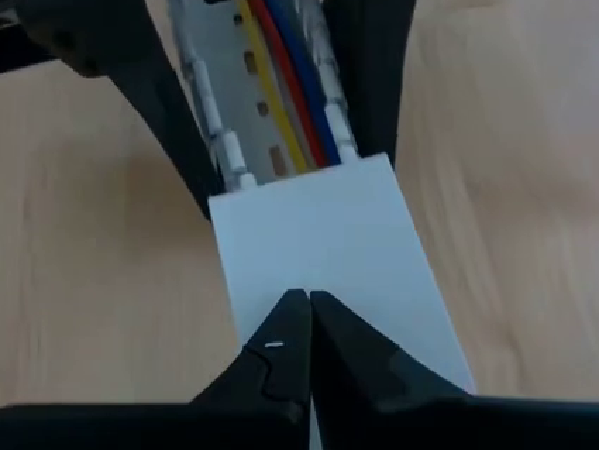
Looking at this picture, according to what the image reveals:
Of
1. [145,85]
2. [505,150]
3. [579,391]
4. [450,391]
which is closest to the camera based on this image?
[450,391]

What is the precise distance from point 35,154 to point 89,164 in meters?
0.02

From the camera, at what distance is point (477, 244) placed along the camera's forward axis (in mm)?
166

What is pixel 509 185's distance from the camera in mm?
173

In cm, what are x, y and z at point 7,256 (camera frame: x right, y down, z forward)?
(-10.8, 1.1, 15.9)

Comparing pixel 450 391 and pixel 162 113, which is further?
pixel 162 113

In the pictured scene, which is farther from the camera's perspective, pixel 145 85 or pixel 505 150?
pixel 505 150

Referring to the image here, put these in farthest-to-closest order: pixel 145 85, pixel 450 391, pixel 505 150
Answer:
pixel 505 150, pixel 145 85, pixel 450 391

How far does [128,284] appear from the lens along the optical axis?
0.16 metres

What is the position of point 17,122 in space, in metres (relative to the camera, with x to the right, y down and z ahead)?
(-0.115, -0.042, 0.175)

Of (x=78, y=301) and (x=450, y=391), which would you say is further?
(x=78, y=301)

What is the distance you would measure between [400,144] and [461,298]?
0.06 m

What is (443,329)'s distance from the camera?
110 mm

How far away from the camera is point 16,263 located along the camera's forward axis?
159mm

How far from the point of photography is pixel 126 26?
0.343ft

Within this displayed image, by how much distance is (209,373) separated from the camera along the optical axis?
146mm

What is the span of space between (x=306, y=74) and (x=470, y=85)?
8.6 centimetres

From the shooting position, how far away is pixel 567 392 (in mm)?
148

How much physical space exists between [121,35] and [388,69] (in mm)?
71

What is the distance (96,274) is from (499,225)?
14.5 cm

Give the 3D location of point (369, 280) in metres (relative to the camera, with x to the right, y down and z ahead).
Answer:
(0.017, 0.014, 0.114)

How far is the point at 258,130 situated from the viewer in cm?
13.1

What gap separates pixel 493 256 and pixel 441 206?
0.080 feet
